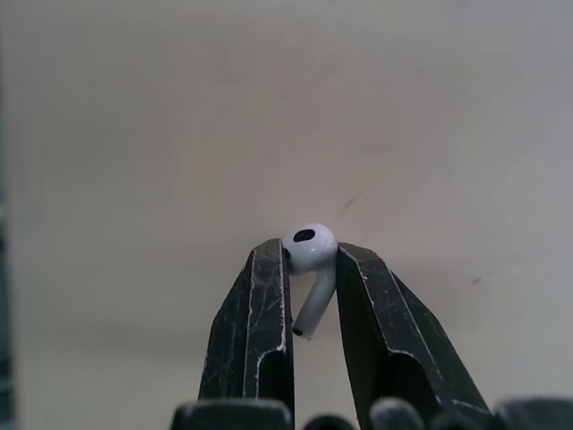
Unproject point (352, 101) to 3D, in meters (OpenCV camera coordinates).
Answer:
(0.020, -0.036, 0.110)

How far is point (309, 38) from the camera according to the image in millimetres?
108

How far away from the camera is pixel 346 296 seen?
8.6cm

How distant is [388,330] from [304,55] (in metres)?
0.084

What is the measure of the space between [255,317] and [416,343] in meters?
0.029

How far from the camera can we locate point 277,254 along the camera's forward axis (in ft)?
0.277

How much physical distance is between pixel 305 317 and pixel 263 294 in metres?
0.029

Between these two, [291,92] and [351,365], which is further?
[291,92]

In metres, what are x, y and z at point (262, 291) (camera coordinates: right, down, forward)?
(-0.005, 0.015, 0.070)

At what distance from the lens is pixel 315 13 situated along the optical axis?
10.8 centimetres

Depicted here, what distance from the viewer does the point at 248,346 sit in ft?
0.197

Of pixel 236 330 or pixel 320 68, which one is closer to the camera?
pixel 236 330

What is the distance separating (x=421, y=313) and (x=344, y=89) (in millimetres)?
73

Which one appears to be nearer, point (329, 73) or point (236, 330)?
point (236, 330)

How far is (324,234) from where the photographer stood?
3.71 inches

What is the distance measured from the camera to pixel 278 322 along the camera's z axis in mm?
63

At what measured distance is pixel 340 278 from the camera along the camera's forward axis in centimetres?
9.2

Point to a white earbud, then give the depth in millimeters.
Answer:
[309, 252], 92 millimeters
